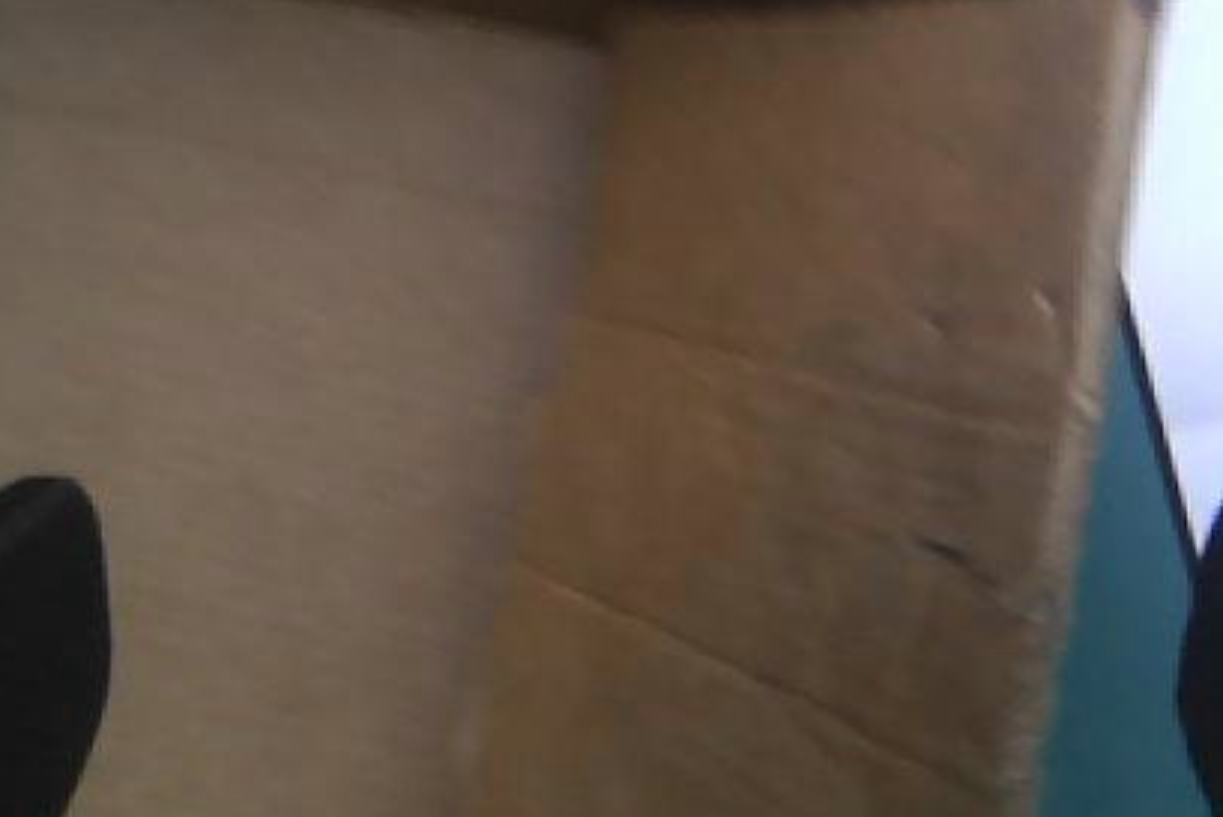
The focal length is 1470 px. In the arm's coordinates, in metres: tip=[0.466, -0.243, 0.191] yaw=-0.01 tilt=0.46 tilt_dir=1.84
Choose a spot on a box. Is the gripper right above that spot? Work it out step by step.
Box: pixel (521, 184)
Where the gripper would land: (740, 447)
Gap right in the picture ≈ -0.040 m
Gap up in the picture ≈ 0.047 m
Picture right, in the arm's axes = (cos(yaw), sin(yaw)) = (cos(-0.01), sin(-0.01)) = (1.000, -0.010)
Picture up, in the arm's axes = (-sin(yaw), cos(yaw)) = (0.010, 1.000)
Move = gap right * picture right + gap up * picture up = -0.040 * (1.000, -0.010) + 0.047 * (0.010, 1.000) = (-0.040, 0.047) m
Goal = tip + move = (0.466, -0.243) + (-0.040, 0.047) = (0.426, -0.196) m
Length of the move = sqrt((-0.040)^2 + 0.047^2) = 0.062 m
Lined up (within 0.02 m)? 0.062 >= 0.02, so no
